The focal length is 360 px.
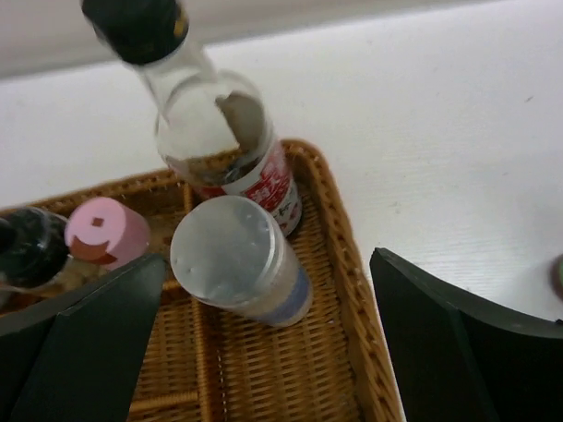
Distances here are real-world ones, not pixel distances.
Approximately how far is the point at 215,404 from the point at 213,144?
0.632 ft

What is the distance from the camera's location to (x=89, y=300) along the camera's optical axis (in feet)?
0.305

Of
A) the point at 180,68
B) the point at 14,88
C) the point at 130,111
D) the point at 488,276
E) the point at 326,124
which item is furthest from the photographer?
the point at 14,88

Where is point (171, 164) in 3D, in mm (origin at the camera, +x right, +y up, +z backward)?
(-59, 25, -195)

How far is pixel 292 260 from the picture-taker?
222mm

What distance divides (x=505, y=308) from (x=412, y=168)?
29.2 centimetres

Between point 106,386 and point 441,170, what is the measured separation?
13.29 inches

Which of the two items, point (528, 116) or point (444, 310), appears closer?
point (444, 310)

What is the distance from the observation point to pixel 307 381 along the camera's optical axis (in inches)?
11.63

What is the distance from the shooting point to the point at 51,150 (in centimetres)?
43.9

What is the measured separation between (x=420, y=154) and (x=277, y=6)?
258mm

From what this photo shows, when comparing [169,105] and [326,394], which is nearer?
[169,105]

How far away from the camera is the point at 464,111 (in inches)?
14.69

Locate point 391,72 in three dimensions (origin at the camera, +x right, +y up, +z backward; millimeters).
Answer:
(123, 155, -405)

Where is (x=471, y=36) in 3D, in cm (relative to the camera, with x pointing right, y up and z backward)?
(21.4, 19.7, -40.7)

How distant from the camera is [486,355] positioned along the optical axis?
0.214ft

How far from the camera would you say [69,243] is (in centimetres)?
25.4

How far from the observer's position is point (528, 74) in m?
0.378

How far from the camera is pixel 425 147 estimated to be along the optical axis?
1.197 ft

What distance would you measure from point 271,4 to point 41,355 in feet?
1.534

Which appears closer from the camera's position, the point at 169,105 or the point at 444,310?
the point at 444,310

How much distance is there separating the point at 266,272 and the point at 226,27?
1.295 ft

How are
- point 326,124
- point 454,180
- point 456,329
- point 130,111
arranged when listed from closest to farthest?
point 456,329 → point 454,180 → point 326,124 → point 130,111
